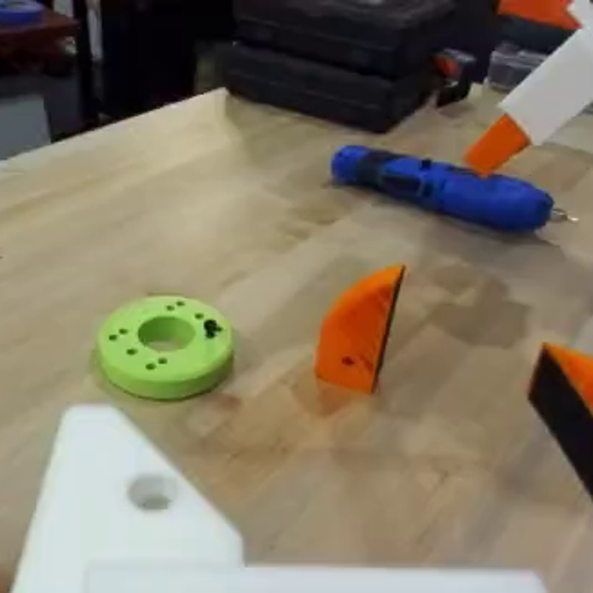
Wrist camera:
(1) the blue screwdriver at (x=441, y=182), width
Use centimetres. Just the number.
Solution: 4.6
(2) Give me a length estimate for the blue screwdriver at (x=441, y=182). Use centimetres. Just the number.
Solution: 20.8
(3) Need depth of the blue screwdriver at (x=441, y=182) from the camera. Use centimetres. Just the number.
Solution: 60.7
